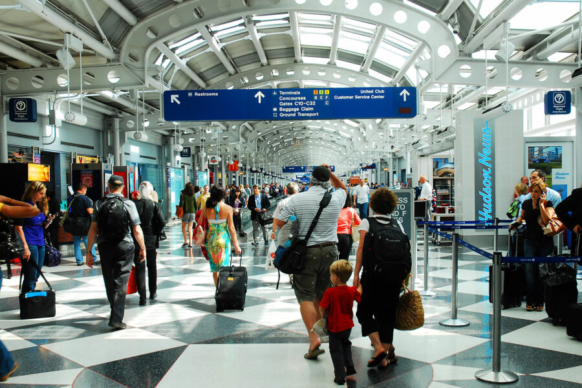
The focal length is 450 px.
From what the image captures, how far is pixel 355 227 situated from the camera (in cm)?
631

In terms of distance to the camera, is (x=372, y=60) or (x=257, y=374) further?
(x=372, y=60)

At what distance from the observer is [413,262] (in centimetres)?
630

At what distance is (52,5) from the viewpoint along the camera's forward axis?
7.58m

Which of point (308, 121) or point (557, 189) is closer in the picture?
point (557, 189)

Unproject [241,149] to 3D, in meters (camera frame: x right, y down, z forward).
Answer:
(-3.15, -2.86, 28.44)

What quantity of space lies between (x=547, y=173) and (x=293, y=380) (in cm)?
941

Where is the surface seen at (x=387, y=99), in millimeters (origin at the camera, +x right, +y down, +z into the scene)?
(2383, -2335, 11078)

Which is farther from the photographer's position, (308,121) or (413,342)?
(308,121)

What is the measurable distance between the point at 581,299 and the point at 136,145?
17.0 m

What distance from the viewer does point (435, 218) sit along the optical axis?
14.0 meters

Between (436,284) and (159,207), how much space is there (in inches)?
160

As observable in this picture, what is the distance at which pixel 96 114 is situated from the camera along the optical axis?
15.2 metres

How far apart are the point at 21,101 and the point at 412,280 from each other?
8941 mm

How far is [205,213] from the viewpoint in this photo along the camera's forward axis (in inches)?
214

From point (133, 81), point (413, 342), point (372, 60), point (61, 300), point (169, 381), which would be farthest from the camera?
point (372, 60)

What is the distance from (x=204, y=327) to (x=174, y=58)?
915cm

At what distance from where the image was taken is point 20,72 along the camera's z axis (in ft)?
31.8

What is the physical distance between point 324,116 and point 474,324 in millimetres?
7575

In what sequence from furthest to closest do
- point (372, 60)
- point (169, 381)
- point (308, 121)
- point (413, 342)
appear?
1. point (308, 121)
2. point (372, 60)
3. point (413, 342)
4. point (169, 381)

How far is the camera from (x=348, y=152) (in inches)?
1602

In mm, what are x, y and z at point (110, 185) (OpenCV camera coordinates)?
(-1874, -84, 4629)

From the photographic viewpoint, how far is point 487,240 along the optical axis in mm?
10508
